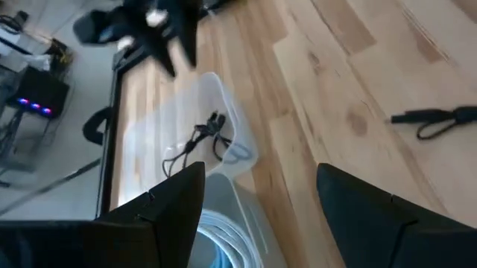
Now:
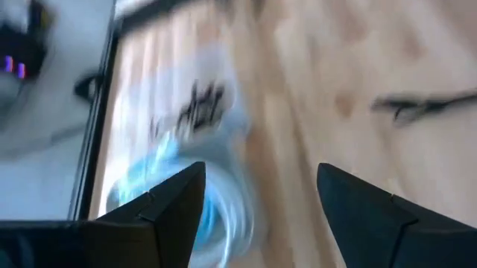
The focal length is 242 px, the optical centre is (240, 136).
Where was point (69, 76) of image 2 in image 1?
[89, 109]
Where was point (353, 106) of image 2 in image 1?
[367, 123]
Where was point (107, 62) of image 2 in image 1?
[113, 99]
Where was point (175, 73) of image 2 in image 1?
[177, 103]
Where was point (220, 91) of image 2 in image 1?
[221, 121]
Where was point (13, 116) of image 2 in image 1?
[42, 153]
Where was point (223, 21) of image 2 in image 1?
[219, 44]
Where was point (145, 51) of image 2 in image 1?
[148, 84]
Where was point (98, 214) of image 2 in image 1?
hidden
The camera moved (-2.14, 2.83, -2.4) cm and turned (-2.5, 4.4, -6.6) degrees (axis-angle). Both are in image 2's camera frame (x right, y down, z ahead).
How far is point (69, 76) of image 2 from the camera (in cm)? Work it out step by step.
In image 1: (89, 109)
Lens distortion: small
Corrected for the turn = (89, 109) rotated by (2.5, -4.4, 6.6) degrees = (66, 77)
Parallax in x = 66 − 69 = -3 px, too small to triangulate
Estimated depth ≈ 257.1 cm
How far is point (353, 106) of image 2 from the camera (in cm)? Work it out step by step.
In image 1: (367, 123)
Lens distortion: small
Corrected for the turn = (367, 123) rotated by (2.5, -4.4, 6.6) degrees = (346, 126)
Parallax in y = 126 − 106 = 20 px
Pixels from centre = 126 − 136 = -10 px
Depth = (focal length × move down − pixels from centre × move ahead) / parallax = (242 × 2.83 − (-10) × (-2.4)) / 20 = (684.86 − 24) / 20 = 660.86 / 20 = 33.0 cm
